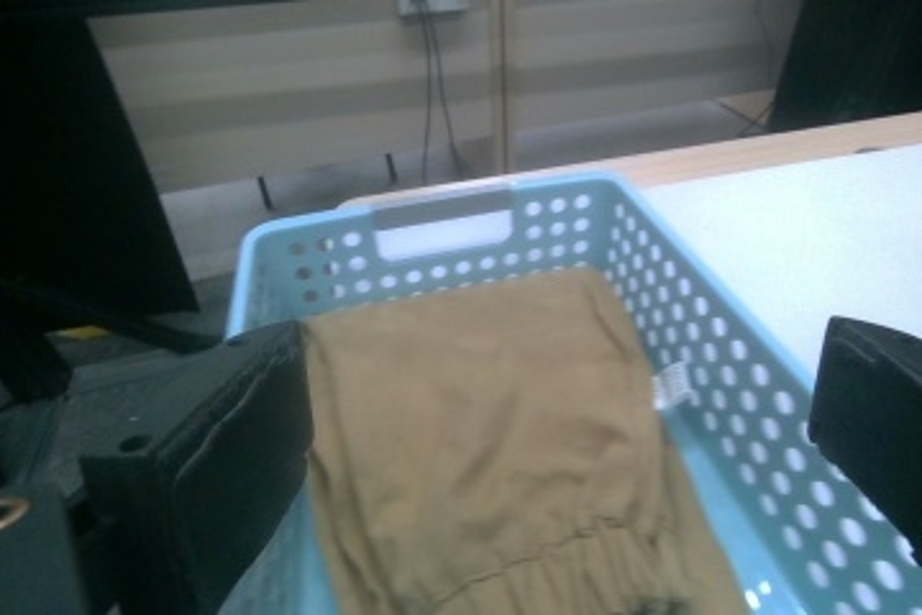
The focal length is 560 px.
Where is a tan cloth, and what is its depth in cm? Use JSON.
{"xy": [505, 500], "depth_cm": 23.0}
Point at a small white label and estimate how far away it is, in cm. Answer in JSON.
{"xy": [672, 385], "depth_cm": 26.6}
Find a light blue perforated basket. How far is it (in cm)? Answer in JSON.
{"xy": [818, 557], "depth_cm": 20.8}
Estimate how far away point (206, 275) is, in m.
1.465
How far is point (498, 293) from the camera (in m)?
0.337
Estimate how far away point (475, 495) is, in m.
0.232
